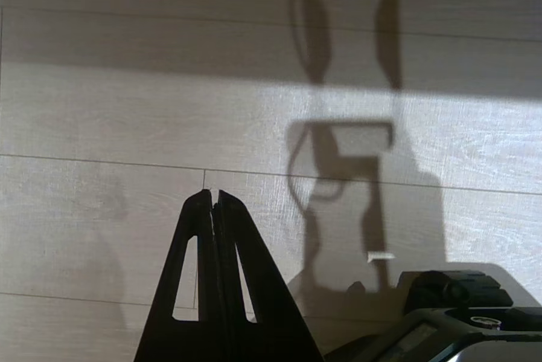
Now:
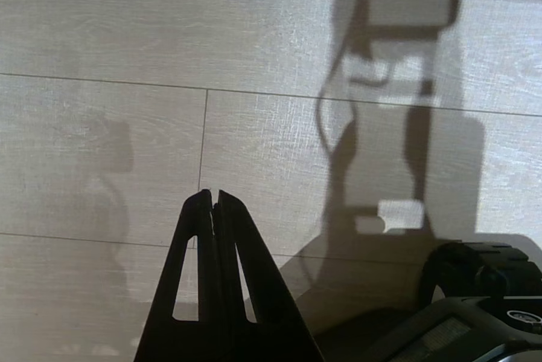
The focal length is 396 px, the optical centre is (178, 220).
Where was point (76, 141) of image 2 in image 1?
[91, 213]
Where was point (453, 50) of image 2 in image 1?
[409, 137]
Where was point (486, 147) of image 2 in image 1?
[447, 217]
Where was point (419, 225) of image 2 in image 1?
[394, 285]
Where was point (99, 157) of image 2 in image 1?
[111, 226]
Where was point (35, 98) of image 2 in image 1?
[58, 177]
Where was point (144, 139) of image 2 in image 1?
[150, 211]
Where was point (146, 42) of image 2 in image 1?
[153, 132]
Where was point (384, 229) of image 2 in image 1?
[365, 290]
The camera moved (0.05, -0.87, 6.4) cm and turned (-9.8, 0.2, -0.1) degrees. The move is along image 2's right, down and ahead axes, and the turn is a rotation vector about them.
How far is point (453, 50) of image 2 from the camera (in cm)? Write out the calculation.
Match in image 1: (409, 137)
Lens distortion: small
With the camera's turn undone = (409, 137) rotated by (9.8, -0.2, 0.1) degrees = (419, 64)
Shift in x = 419 - 453 = -34 px
Pixels from centre = 419 - 178 = 241 px
Depth = (focal length * move right - pixels from centre * move ahead) / shift = (396 * 0.05 - 241 * 6.4) / (-34) = (19.8 - 1542.4) / (-34) = -1522.6 / (-34) = 44.8 cm
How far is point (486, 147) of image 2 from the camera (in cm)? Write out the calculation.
Match in image 1: (447, 217)
Lens distortion: small
With the camera's turn undone = (447, 217) rotated by (9.8, -0.2, 0.1) degrees = (449, 149)
Shift in x = 449 - 486 = -37 px
Pixels from centre = 449 - 178 = 271 px
Depth = (focal length * move right - pixels from centre * move ahead) / shift = (396 * 0.05 - 271 * 6.4) / (-37) = (19.8 - 1734.4) / (-37) = -1714.6 / (-37) = 46.3 cm
